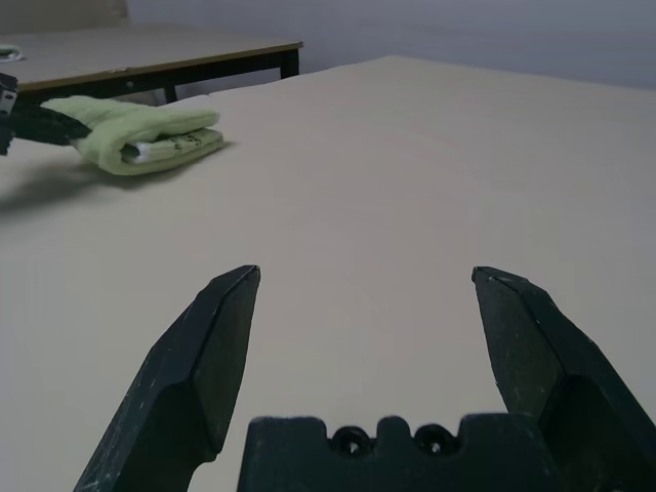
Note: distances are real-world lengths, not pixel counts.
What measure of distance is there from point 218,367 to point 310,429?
0.04m

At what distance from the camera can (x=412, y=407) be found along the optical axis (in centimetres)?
19.7

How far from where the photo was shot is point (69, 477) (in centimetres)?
17.0

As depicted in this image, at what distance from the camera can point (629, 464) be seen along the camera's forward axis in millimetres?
66

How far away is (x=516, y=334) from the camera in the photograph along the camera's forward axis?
96 millimetres

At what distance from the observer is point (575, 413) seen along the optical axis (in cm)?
7.7

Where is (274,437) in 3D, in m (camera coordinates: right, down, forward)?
(-0.007, 0.029, 0.061)

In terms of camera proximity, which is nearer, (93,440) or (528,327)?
(528,327)

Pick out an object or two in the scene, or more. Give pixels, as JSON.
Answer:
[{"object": "towel", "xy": [144, 133]}]

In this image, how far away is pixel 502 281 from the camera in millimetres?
106

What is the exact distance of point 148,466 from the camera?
69 millimetres

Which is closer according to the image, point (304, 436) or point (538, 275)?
point (304, 436)

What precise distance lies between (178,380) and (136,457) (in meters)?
0.01

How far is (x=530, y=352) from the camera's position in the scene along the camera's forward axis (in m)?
0.09

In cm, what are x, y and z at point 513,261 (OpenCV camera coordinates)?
(14.0, 1.1, 29.9)

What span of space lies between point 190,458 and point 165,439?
12mm

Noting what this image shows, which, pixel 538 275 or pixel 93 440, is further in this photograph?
pixel 538 275
